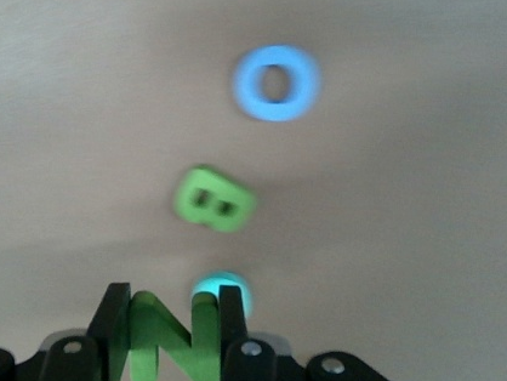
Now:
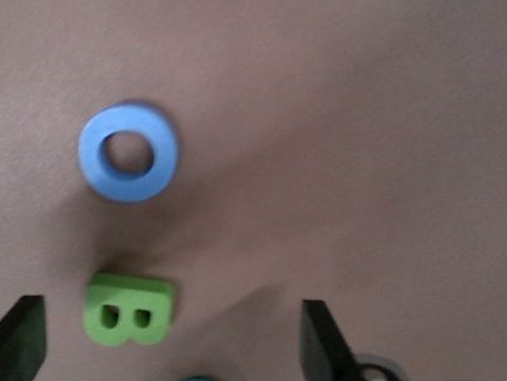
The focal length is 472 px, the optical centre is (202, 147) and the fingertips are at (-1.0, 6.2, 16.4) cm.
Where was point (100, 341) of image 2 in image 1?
[182, 215]
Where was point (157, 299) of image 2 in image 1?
[245, 198]
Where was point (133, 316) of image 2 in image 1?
[218, 205]
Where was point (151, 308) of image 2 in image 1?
[237, 203]
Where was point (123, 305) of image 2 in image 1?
[215, 193]
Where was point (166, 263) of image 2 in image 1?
[262, 176]
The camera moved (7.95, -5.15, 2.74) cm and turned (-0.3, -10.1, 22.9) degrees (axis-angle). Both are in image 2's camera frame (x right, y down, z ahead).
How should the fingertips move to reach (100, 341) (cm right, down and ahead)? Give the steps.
In image 1: (182, 215)
Lens distortion: small
With the camera's turn undone = (182, 215) rotated by (0.3, 10.1, -22.9) degrees = (291, 199)
Parallax in x = 291 − 100 = 191 px
Pixels from centre = 291 − 202 = 89 px
Depth = (focal length × move right − pixels from centre × move ahead) ÷ parallax = (472 × 7.95 − 89 × 2.74) ÷ 191 = (3752.4 − 243.86) ÷ 191 = 3508.54 ÷ 191 = 18.4 cm
Right of the camera = (x − centre x) × depth ÷ focal length = (100 − 202) × 18.4 ÷ 472 = -4.0 cm
Down from the camera = (y − centre y) × depth ÷ focal length = (341 − 147) × 18.4 ÷ 472 = 7.6 cm
Offset = (right, down, depth) − fingertips = (-4.0, 7.6, 18.4) − (-1.0, 6.2, 16.4) = (-3.0, 1.4, 2.0) cm
Would closing now pinch that exact spot? no
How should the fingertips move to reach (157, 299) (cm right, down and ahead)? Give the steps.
In image 1: (245, 198)
Lens distortion: small
With the camera's turn undone = (245, 198) rotated by (0.3, 10.1, -22.9) degrees = (346, 159)
Parallax in x = 346 − 157 = 189 px
Pixels from centre = 346 − 202 = 144 px
Depth = (focal length × move right − pixels from centre × move ahead) ÷ parallax = (472 × 7.95 − 144 × 2.74) ÷ 189 = (3752.4 − 394.56) ÷ 189 = 3357.84 ÷ 189 = 17.8 cm
Right of the camera = (x − centre x) × depth ÷ focal length = (157 − 202) × 17.8 ÷ 472 = -1.7 cm
Down from the camera = (y − centre y) × depth ÷ focal length = (299 − 147) × 17.8 ÷ 472 = 5.7 cm
Offset = (right, down, depth) − fingertips = (-1.7, 5.7, 17.8) − (-1.0, 6.2, 16.4) = (-0.7, -0.5, 1.4) cm
Would closing now pinch that exact spot? maybe
